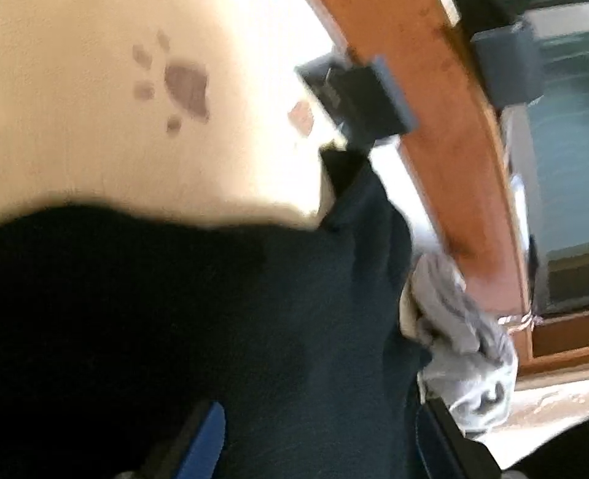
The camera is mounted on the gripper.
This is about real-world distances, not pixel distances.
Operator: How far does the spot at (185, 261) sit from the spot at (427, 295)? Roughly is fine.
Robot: Roughly 361 mm.
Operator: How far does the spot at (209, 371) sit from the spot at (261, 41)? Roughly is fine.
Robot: Roughly 274 mm.
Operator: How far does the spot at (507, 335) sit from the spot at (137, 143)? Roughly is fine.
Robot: Roughly 495 mm.
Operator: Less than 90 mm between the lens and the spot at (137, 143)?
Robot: No.
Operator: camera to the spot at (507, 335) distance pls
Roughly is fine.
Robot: Roughly 450 mm.
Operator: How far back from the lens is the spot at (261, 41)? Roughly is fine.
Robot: Roughly 297 mm.
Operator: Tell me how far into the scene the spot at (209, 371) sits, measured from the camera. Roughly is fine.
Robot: Roughly 143 mm.
